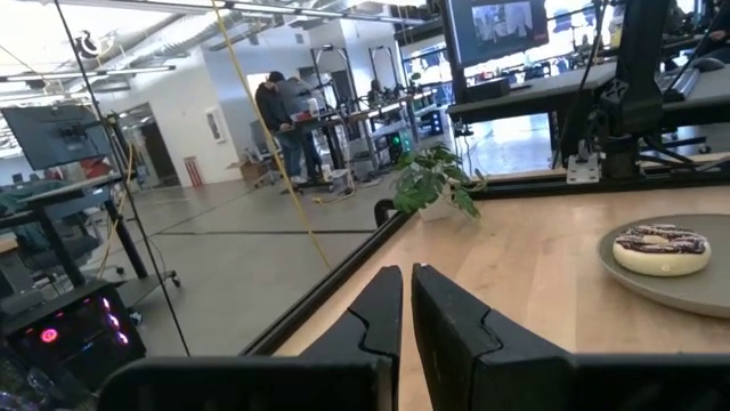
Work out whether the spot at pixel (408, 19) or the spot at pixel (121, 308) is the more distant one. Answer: The spot at pixel (408, 19), I'd say.
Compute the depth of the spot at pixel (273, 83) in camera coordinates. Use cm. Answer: 374cm, roughly.
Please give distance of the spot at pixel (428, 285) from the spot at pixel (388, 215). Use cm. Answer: About 63cm apart.
